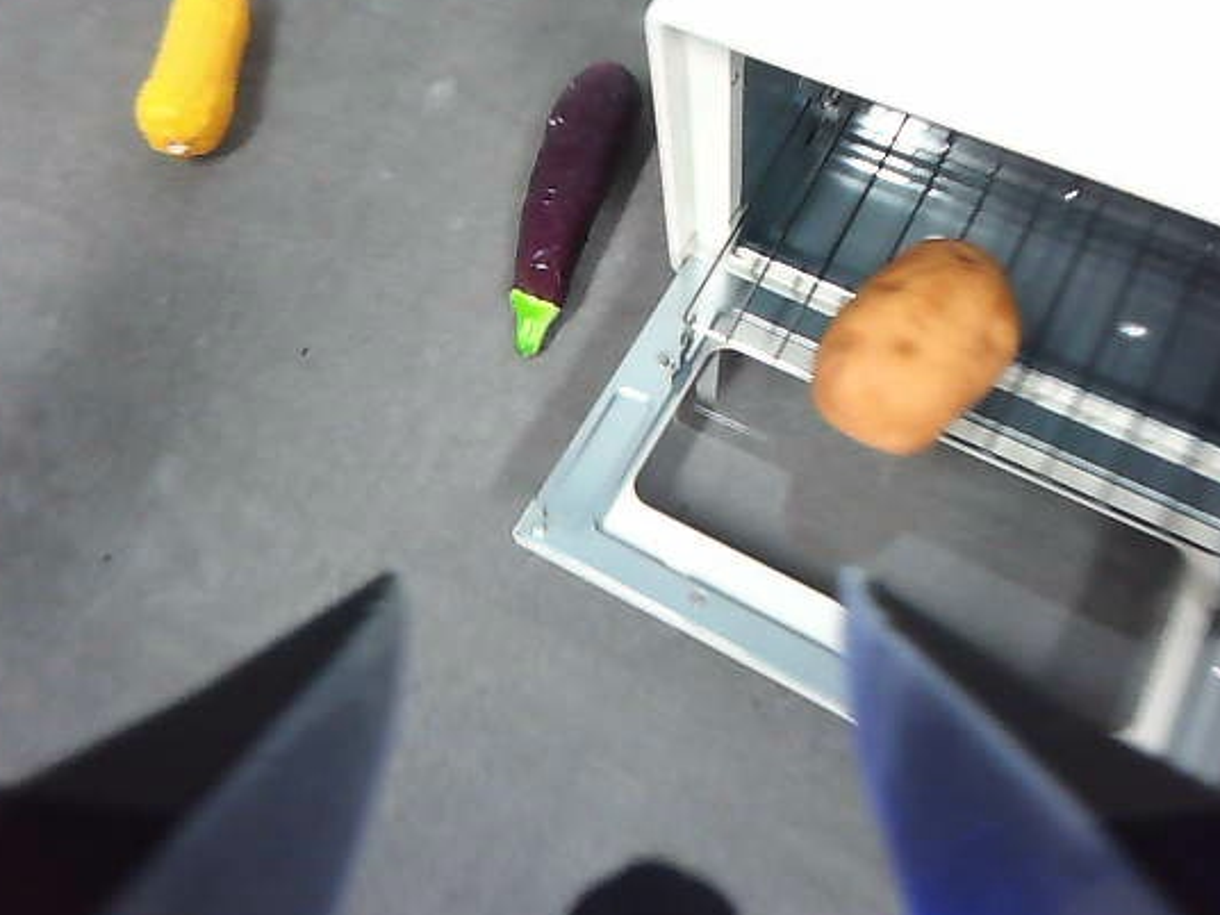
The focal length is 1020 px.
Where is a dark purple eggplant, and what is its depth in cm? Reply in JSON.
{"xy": [592, 117], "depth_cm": 52.9}
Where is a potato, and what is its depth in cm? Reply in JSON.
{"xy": [927, 335], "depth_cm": 36.2}
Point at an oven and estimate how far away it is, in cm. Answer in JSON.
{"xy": [907, 51], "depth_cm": 33.0}
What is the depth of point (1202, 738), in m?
0.394
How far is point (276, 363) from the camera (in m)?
0.525
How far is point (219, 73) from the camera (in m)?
0.565
